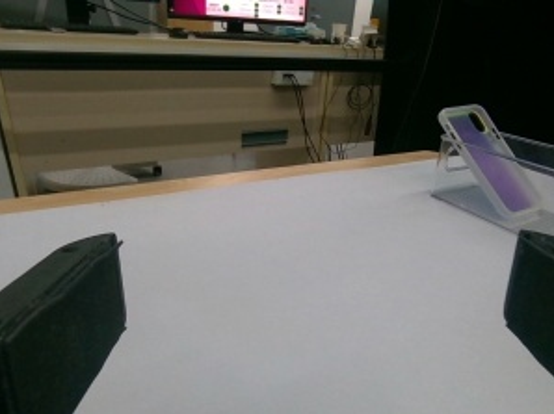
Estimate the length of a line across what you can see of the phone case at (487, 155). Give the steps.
Actual size ≈ 15.1 cm
Edge pixels: (456, 107), (527, 218)
Apparent size = sqrt((527 - 456)^2 + (218 - 107)^2) = 132 px
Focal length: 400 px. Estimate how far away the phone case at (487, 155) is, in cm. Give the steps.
Distance from the camera = focal length * actual size / apparent size = 400 * 15.1 / 132 = 45.8 cm
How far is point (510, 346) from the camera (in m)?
0.249
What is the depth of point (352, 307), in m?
0.277
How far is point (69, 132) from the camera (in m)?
1.307
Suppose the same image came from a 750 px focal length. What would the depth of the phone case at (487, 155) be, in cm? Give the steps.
Distance from the camera = focal length * actual size / apparent size = 750 * 15.1 / 132 = 85.8 cm
